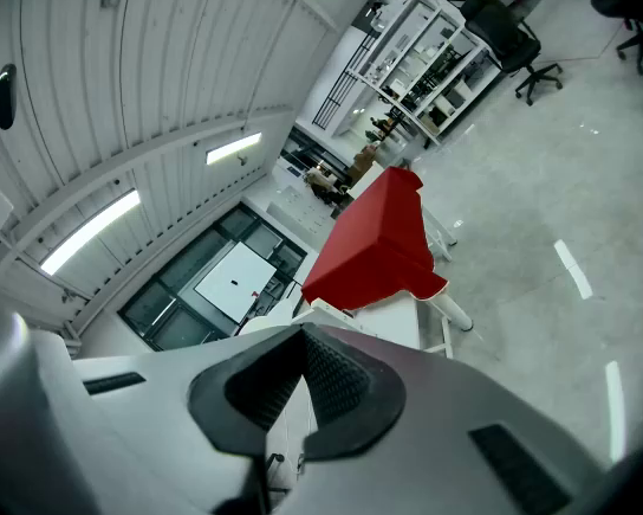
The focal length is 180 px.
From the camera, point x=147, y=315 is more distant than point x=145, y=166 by 0.63 meters.
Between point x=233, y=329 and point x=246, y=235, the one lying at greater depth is point x=246, y=235.
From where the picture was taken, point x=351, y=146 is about 3.32 meters away.
